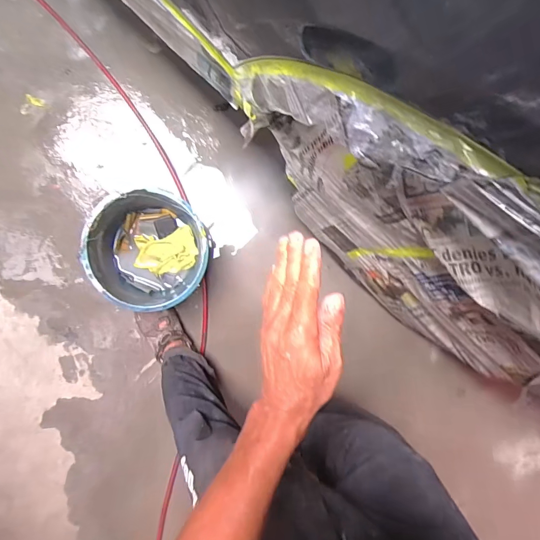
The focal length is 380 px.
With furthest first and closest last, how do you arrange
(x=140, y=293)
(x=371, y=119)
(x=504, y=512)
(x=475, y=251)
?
(x=504, y=512), (x=140, y=293), (x=475, y=251), (x=371, y=119)

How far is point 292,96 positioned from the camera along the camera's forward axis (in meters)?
0.473

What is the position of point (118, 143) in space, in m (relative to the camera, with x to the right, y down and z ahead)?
(-0.410, -0.343, 1.025)

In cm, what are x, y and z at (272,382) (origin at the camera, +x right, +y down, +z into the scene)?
(0.2, 10.5, 35.9)

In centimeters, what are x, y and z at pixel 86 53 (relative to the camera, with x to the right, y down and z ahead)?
(-49.4, -58.3, 101.8)

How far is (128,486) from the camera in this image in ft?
3.759

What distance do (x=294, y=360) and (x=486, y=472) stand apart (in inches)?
48.33

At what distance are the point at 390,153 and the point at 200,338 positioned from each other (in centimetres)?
83.7

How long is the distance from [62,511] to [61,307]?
24.71 inches

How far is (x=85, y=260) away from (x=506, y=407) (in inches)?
52.21

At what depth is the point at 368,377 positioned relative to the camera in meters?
1.189

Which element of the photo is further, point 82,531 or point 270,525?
point 82,531

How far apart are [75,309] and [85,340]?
0.090 m

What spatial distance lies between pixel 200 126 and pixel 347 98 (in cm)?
77.5

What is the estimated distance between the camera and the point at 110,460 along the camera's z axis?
1.123 metres

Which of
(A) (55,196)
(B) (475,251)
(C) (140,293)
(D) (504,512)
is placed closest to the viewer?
(B) (475,251)

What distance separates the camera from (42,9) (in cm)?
99.1

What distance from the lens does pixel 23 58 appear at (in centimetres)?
100.4

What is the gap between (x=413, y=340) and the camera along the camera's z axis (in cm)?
117.9

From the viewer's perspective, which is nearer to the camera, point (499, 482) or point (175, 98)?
point (175, 98)

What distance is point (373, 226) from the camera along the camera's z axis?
662 mm

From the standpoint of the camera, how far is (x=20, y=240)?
1002 mm

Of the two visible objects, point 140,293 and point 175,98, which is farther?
point 175,98
